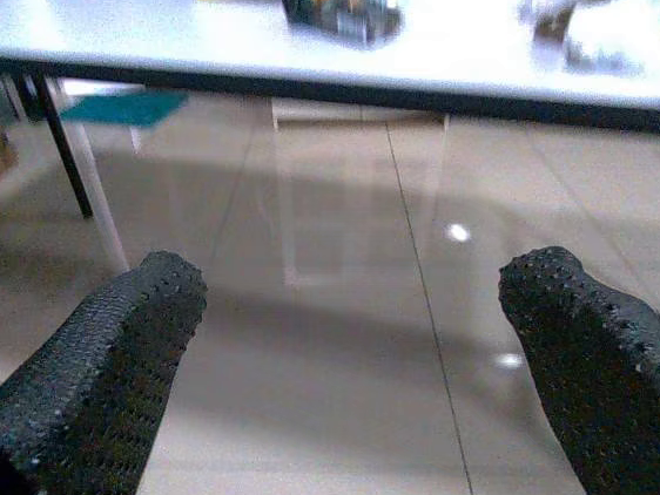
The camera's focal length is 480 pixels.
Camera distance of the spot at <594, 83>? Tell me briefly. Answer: I'd say 0.311 m.
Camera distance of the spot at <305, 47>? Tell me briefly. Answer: I'd say 0.375 m.
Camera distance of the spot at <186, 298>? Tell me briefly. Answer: I'd say 0.095 m.
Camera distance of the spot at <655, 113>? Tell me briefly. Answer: I'd say 0.283 m.
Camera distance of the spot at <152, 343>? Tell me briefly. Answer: I'd say 0.078 m.
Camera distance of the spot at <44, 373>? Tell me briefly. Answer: I'd say 0.061 m.
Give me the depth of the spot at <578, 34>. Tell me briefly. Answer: Roughly 0.319 m.
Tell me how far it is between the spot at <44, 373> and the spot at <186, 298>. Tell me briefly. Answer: Roughly 0.035 m.
